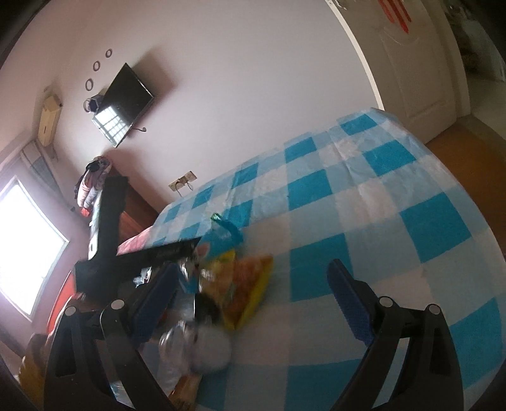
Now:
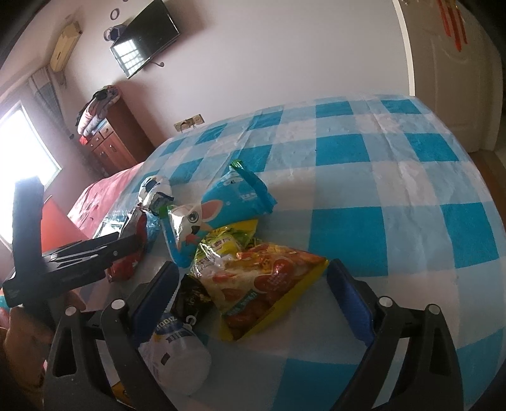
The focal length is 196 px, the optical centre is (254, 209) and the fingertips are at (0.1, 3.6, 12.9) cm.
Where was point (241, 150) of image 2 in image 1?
[229, 209]
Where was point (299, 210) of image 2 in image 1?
[280, 253]
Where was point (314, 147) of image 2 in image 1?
[286, 193]
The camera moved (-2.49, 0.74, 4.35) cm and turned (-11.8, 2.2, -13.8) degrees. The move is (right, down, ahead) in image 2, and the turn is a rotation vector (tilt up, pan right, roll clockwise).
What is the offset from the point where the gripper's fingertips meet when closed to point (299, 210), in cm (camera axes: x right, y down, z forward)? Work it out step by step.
Match in image 1: (280, 253)
Lens distortion: small
Corrected for the turn = (280, 253) rotated by (11.8, -2.2, 13.8) degrees = (266, 216)
Shift in x = 266 - 299 = -33 px
Pixels from centre = 266 - 254 = 12 px
Depth = (focal length × move right - pixels from centre × move ahead) / shift = (196 × (-2.49) - 12 × 4.35) / (-33) = (-488.04 - 52.2) / (-33) = -540.24 / (-33) = 16.4 cm
Right of the camera = (x - centre x) × depth / focal length = (299 - 254) × 16.4 / 196 = 3.8 cm
Down from the camera = (y - centre y) × depth / focal length = (210 - 209) × 16.4 / 196 = 0.1 cm
Offset = (right, down, depth) - fingertips = (3.8, 0.1, 16.4) - (0.1, 3.6, 12.9) = (3.7, -3.5, 3.5) cm
If I closed now, would that point be between the fingertips? no
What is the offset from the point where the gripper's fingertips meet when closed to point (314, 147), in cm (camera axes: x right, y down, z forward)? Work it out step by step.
Match in image 1: (286, 193)
Lens distortion: too large to triangulate
Estimated depth ≈ 20.6 cm
Right of the camera ≈ 6.8 cm
Down from the camera ≈ -7.0 cm
Offset = (right, down, depth) - fingertips = (6.8, -7.0, 20.6) - (0.1, 3.6, 12.9) = (6.7, -10.6, 7.7) cm
If I closed now, would that point be between the fingertips? no
